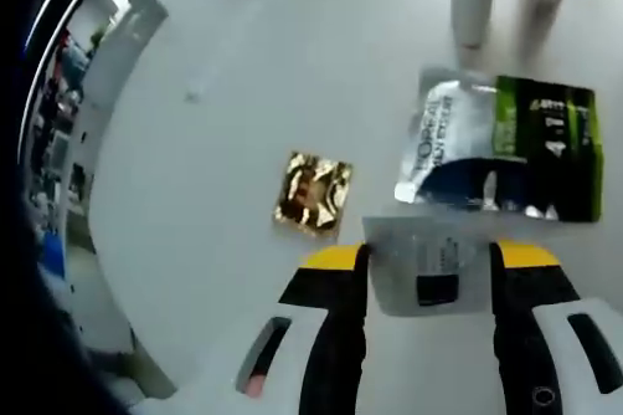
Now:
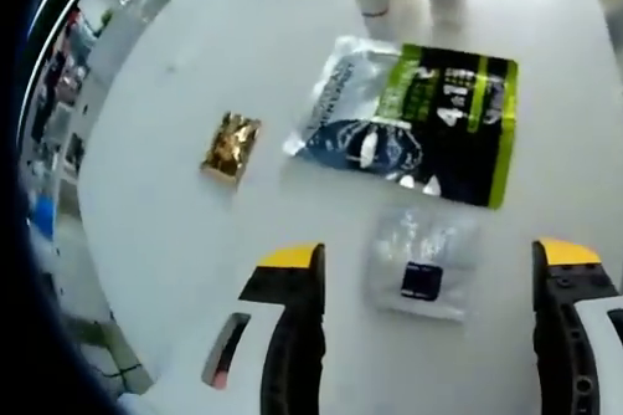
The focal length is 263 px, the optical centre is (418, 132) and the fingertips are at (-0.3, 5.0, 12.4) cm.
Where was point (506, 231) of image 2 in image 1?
[601, 240]
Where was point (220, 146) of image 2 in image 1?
[297, 194]
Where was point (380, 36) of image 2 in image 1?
[470, 67]
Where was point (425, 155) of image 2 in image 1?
[540, 186]
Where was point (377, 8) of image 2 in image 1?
[477, 41]
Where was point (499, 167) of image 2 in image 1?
[596, 189]
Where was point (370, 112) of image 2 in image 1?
[485, 149]
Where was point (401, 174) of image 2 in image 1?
[523, 205]
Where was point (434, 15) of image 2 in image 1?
[522, 46]
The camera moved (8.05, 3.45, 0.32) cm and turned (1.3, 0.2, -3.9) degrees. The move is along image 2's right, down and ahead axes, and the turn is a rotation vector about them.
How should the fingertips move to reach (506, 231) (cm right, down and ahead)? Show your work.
Same point in image 1: (601, 240)
Lens distortion: too large to triangulate
Estimated depth ≈ 14.4 cm
Right of the camera ≈ 5.3 cm
Down from the camera ≈ 5.9 cm
Offset = (right, down, depth) - fingertips = (5.3, 5.9, 14.4) - (-0.3, 5.0, 12.4) = (5.6, 0.9, 2.0) cm
Between the fingers? no
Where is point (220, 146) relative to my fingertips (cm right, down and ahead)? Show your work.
Same point in image 1: (297, 194)
Lens distortion: too large to triangulate
Estimated depth ≈ 19.2 cm
Right of the camera ≈ -18.4 cm
Down from the camera ≈ 1.3 cm
Offset = (right, down, depth) - fingertips = (-18.4, 1.3, 19.2) - (-0.3, 5.0, 12.4) = (-18.1, -3.7, 6.8) cm
Between the fingers? no
